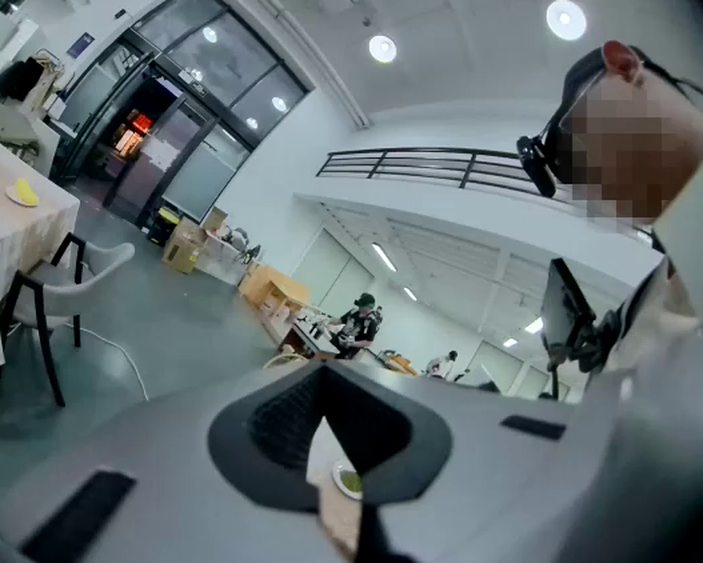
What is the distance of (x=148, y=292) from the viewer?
1.484 m

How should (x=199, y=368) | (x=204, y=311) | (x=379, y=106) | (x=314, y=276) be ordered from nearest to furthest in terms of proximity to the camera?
(x=199, y=368), (x=204, y=311), (x=379, y=106), (x=314, y=276)

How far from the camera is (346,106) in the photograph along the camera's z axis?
3.497 meters

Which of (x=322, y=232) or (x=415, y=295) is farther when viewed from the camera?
(x=415, y=295)

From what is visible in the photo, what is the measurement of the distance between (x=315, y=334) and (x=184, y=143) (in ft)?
12.350

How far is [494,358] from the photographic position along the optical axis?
519.5 centimetres

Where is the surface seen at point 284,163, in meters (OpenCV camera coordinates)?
(-1.275, -2.325, 3.396)

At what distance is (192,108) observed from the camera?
2010mm

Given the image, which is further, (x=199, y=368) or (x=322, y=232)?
(x=322, y=232)

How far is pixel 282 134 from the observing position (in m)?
3.100

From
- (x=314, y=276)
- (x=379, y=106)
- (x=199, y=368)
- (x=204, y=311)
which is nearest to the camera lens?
(x=199, y=368)

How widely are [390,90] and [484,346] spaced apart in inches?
269.51

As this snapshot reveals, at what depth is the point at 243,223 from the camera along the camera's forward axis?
334.5 cm

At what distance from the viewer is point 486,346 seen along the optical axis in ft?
17.709

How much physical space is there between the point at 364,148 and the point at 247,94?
2538 mm

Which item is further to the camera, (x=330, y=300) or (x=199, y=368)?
(x=330, y=300)

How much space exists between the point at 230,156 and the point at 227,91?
4.108 ft

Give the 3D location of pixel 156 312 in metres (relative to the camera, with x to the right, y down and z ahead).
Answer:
(-1.826, 0.351, 1.398)

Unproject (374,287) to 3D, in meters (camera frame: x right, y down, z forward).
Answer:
(0.782, 0.211, 6.953)

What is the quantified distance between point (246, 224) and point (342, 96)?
11.313 feet

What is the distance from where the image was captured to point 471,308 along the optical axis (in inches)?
173.08

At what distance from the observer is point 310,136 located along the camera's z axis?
3481mm

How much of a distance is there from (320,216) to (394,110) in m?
2.857
